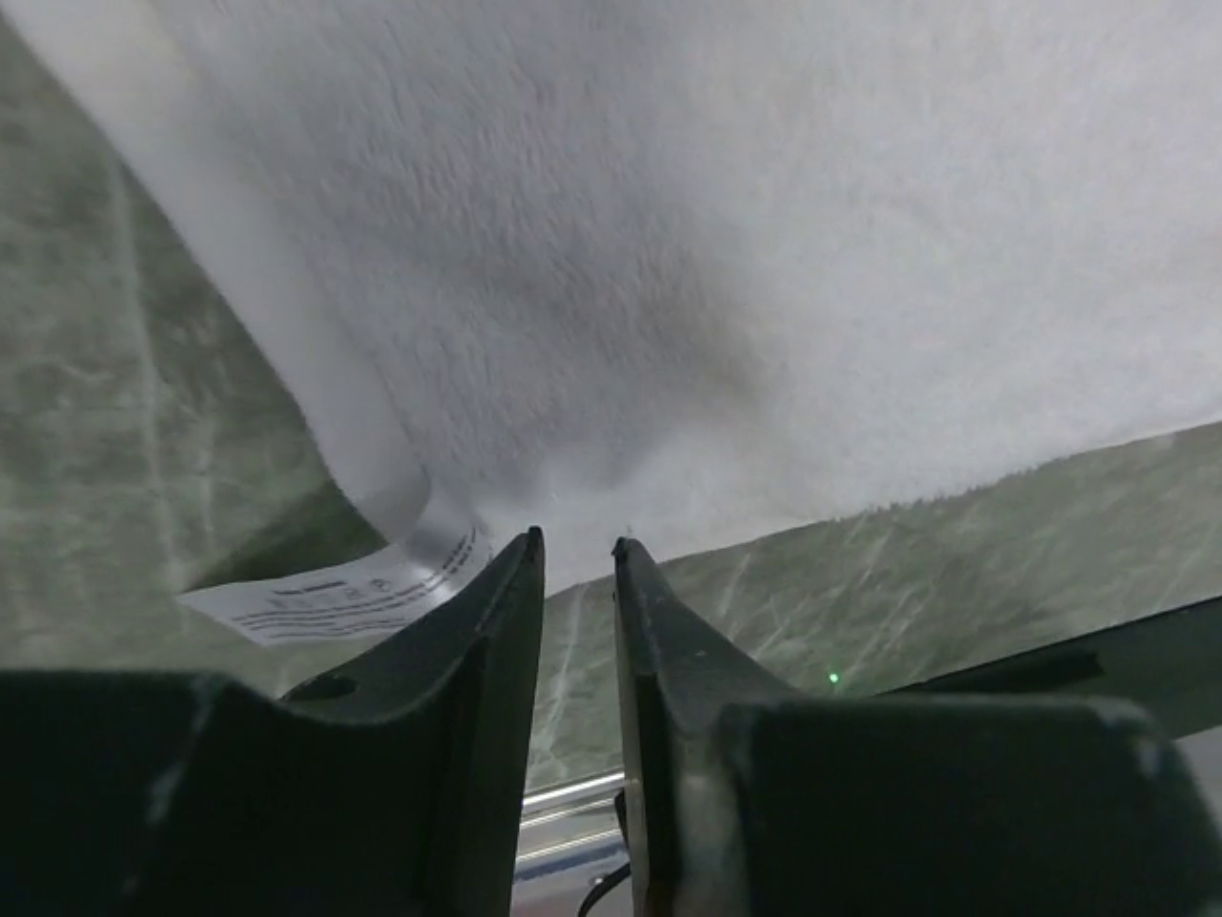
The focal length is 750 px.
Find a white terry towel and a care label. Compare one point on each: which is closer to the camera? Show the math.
White terry towel: pixel (690, 276), depth ≈ 14.5 cm
Care label: pixel (367, 597), depth ≈ 18.0 cm
Comparison: 14.5 < 18.0
Closer to the camera: white terry towel
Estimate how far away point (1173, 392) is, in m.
0.201
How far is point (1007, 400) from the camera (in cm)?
18.9
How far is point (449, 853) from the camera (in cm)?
6.4
